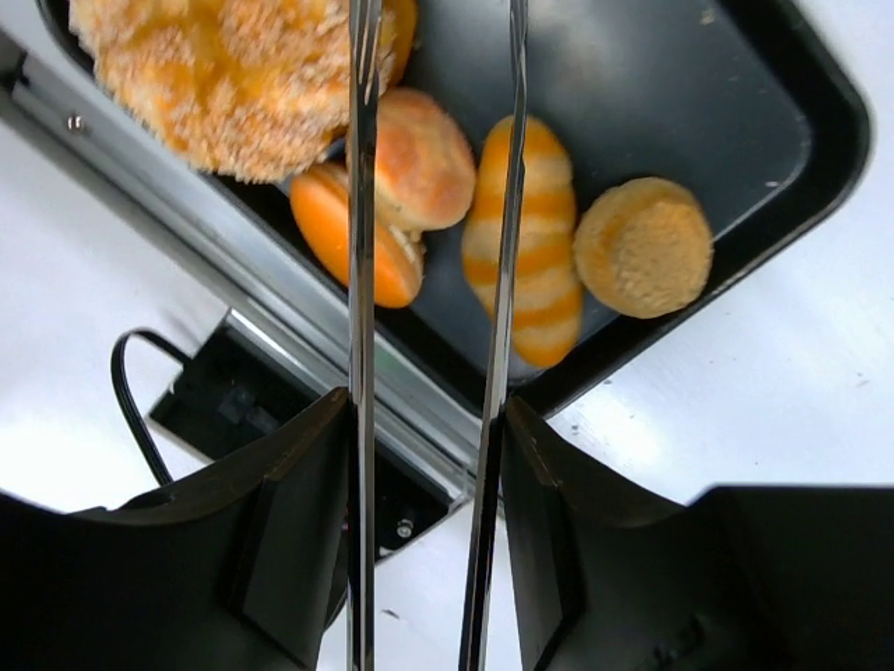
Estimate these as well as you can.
Does the round bread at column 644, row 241 measure under 38mm across?
A: No B: Yes
Answer: A
Toward which side of the frame must the bun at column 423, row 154 be moved to get to the black rectangular tray at column 718, row 97? Choose left or right.
A: right B: left
Answer: A
If you use the bun as a reference, is the round bread on the left or the right in the photo?
A: right B: left
Answer: A
Which way does the round bread have to go in the picture to reach the black rectangular tray at column 718, row 97? Up or down?
A: up B: down
Answer: A
